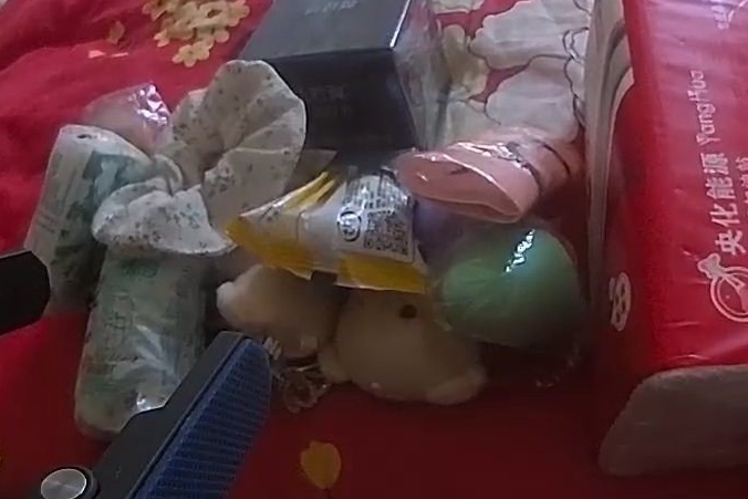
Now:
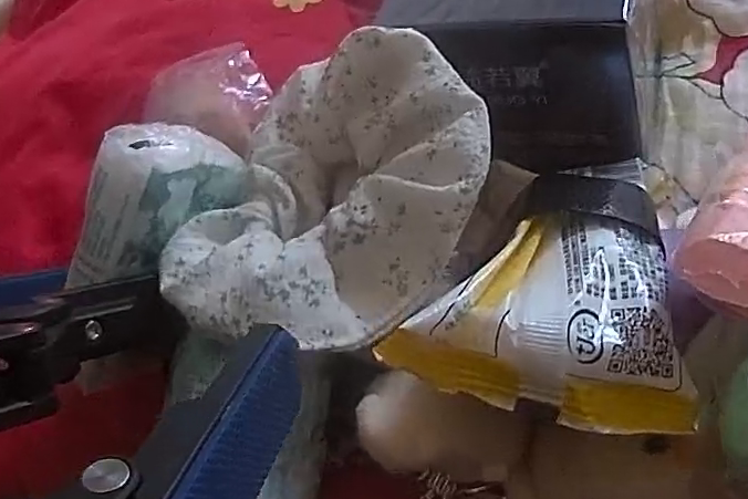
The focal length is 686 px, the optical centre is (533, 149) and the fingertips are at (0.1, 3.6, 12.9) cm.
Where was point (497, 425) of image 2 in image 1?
[309, 304]
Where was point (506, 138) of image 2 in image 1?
[327, 139]
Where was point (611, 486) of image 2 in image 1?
[376, 338]
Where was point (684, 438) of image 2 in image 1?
[419, 297]
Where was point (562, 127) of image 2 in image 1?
[365, 131]
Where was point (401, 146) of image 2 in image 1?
[251, 132]
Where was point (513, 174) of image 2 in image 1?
[326, 154]
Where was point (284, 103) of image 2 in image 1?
[178, 117]
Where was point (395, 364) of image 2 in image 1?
[242, 256]
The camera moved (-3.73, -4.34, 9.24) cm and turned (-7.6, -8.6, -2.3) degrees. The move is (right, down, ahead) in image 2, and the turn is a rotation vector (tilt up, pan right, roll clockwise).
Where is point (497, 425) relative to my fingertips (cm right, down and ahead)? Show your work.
Same point in image 1: (309, 304)
Lens distortion: large, but it has little effect on this depth
Corrected for the turn = (309, 304) rotated by (7.6, 8.6, 2.3) degrees = (418, 200)
Parallax in y = 200 - 425 = -225 px
Pixels from centre = 200 - 149 = 51 px
Depth = (focal length * move down - pixels from centre * move ahead) / parallax = (686 * (-4.34) - 51 * 9.24) / (-225) = (-2977.24 - 471.24) / (-225) = -3448.48 / (-225) = 15.3 cm
Right of the camera ≈ -0.8 cm
Down from the camera ≈ 6.5 cm
Offset = (right, down, depth) - fingertips = (-0.8, 6.5, 15.3) - (0.1, 3.6, 12.9) = (-0.9, 2.9, 2.4) cm
Between the fingers? no
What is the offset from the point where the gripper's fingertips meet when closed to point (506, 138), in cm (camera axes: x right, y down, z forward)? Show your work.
Same point in image 1: (327, 139)
Lens distortion: small
Corrected for the turn = (327, 139) rotated by (7.6, 8.6, 2.3) degrees = (436, 43)
Parallax in y = 43 - 138 = -95 px
Pixels from centre = 43 - 149 = -106 px
Depth = (focal length * move down - pixels from centre * move ahead) / parallax = (686 * (-4.34) - (-106) * 9.24) / (-95) = (-2977.24 - (-979.44)) / (-95) = -1997.8 / (-95) = 21.0 cm
Right of the camera = (x - centre x) * depth / focal length = (506 - 533) * 21.0 / 686 = -0.8 cm
Down from the camera = (y - centre y) * depth / focal length = (138 - 149) * 21.0 / 686 = -0.3 cm
Offset = (right, down, depth) - fingertips = (-0.8, -0.3, 21.0) - (0.1, 3.6, 12.9) = (-0.9, -3.9, 8.1) cm
Between the fingers? no
